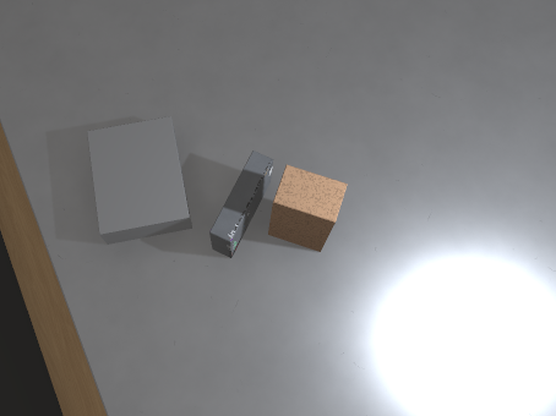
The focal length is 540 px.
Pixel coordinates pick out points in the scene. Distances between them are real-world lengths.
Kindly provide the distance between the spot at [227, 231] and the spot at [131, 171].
14.7 cm

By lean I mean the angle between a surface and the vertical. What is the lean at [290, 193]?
90°

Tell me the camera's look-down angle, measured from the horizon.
69°

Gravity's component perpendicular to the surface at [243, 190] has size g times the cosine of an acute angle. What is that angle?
0°

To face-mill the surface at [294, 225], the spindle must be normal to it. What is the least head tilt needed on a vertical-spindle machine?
90°

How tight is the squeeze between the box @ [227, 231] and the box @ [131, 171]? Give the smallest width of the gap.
3.5 cm

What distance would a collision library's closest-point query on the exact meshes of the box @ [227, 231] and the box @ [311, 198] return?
2.2 cm

